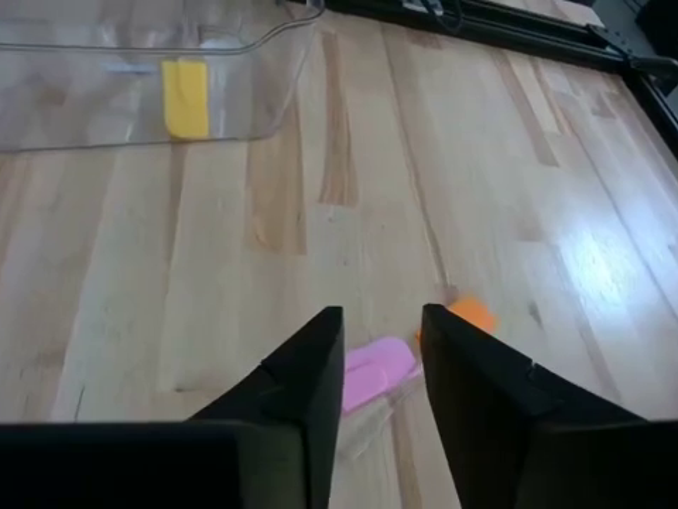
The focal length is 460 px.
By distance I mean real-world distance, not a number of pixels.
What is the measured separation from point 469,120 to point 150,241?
326mm

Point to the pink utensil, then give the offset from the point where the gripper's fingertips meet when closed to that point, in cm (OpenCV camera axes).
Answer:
(376,373), offset (0.9, 5.4, 16.9)

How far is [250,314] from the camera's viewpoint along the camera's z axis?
0.931ft

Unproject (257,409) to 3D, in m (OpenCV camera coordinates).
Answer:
(-0.011, 0.020, 0.061)

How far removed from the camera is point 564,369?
0.32 m

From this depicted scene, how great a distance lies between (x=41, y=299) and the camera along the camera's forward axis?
25.7 cm

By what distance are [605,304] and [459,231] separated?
132 mm

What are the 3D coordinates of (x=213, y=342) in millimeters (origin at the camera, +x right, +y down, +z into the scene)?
(-72, 51, 268)

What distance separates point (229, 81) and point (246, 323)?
162 mm

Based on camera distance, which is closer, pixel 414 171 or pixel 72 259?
pixel 72 259

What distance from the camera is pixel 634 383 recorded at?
328 mm

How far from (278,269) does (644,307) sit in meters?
0.30

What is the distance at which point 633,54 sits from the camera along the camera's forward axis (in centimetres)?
60.2

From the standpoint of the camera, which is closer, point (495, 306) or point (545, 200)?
point (495, 306)

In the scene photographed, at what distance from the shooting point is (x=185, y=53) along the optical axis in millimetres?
281

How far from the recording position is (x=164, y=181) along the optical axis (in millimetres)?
323

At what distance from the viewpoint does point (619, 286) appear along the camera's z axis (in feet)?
1.25

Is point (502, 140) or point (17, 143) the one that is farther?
point (502, 140)
